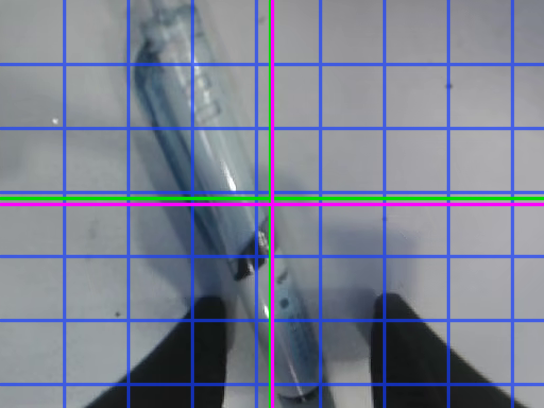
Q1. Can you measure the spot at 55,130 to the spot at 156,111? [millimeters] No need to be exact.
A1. 22 mm.

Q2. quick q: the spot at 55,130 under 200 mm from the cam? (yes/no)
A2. Yes.

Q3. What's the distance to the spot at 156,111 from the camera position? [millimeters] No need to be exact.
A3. 96 mm.

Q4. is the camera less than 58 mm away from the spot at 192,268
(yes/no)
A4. No.

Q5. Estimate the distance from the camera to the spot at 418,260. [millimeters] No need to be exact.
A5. 116 mm.

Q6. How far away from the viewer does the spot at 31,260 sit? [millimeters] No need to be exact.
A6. 111 mm.

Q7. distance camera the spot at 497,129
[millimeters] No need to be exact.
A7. 106 mm.

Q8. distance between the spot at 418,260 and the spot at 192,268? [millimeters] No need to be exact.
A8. 50 mm.

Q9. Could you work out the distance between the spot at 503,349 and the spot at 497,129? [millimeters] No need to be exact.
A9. 54 mm.

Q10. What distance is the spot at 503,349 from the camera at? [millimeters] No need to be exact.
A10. 125 mm.

